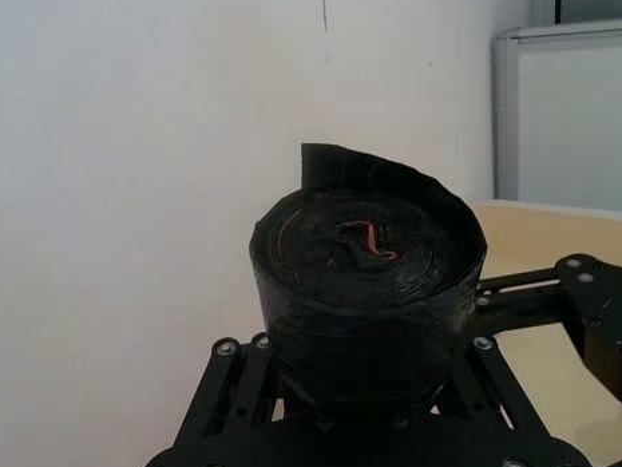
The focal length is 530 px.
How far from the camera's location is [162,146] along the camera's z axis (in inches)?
11.29

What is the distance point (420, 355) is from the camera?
4.42 inches

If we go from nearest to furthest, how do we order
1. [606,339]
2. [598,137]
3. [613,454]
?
1. [606,339]
2. [613,454]
3. [598,137]

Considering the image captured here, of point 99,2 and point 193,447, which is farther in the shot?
point 99,2

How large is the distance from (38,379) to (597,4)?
3.749 ft

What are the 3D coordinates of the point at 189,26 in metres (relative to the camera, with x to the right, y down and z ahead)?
(-0.065, -0.112, 0.285)

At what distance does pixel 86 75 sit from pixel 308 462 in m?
0.204

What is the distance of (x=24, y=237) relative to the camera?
237 millimetres

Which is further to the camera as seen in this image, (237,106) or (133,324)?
(237,106)

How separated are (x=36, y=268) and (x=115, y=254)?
0.040 meters

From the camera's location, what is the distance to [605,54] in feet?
2.616

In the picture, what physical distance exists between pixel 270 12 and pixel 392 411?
0.945 ft

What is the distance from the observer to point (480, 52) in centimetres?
78.5

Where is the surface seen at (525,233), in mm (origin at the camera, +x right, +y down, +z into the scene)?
(250, 0, 604)

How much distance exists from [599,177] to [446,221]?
889 mm

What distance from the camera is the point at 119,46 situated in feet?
0.831

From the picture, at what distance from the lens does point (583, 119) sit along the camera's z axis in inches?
33.46

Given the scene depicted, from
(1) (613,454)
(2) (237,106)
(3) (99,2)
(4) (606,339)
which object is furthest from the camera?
(1) (613,454)

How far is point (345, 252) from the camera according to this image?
4.49 inches

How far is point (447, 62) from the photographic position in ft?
2.184

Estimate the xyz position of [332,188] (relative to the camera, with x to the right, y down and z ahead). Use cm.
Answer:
(0.5, -1.1, 13.2)

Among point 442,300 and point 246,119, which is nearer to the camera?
point 442,300

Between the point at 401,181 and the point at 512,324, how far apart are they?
0.101m
